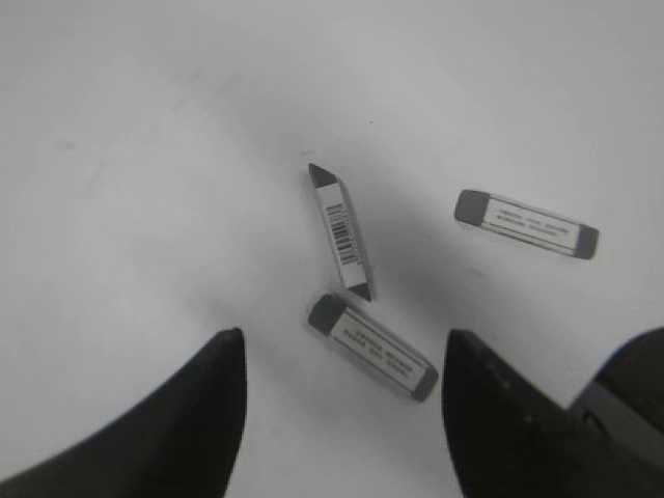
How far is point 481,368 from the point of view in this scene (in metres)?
0.10

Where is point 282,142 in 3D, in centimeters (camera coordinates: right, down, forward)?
(-2.1, -3.8, 22.0)

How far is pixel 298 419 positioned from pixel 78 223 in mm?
122

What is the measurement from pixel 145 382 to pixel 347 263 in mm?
96

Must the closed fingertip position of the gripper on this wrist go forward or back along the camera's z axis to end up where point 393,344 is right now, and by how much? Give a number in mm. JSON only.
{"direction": "forward", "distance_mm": 96}

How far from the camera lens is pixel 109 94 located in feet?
0.71

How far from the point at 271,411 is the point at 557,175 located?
16.2cm

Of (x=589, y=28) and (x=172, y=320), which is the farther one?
(x=589, y=28)

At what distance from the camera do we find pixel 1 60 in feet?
0.70

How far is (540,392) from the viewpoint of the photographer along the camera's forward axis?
90 millimetres

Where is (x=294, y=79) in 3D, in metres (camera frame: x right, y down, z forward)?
(-0.016, -0.066, 0.222)

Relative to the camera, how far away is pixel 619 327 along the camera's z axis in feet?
0.75

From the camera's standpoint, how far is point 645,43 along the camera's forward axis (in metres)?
0.23

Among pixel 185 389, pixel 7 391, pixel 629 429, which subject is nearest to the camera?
pixel 185 389

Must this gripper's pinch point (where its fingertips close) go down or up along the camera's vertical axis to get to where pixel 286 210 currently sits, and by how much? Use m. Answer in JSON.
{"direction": "up", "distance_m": 0.044}

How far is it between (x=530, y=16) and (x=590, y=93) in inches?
1.74

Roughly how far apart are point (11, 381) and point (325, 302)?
130 millimetres

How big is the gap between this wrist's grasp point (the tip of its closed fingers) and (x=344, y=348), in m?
0.09

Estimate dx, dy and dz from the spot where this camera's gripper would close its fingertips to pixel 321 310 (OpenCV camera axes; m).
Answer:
(-0.007, -0.002, 0.095)

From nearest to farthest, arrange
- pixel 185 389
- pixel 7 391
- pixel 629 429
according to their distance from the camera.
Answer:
1. pixel 185 389
2. pixel 7 391
3. pixel 629 429

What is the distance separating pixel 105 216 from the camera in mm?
213

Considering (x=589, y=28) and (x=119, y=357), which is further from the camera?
(x=589, y=28)

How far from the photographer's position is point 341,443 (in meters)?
0.22

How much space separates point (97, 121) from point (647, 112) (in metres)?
0.24

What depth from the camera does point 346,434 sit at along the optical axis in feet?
0.71

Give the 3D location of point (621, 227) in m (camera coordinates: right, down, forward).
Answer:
(0.130, -0.002, 0.231)

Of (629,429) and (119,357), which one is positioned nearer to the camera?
(119,357)
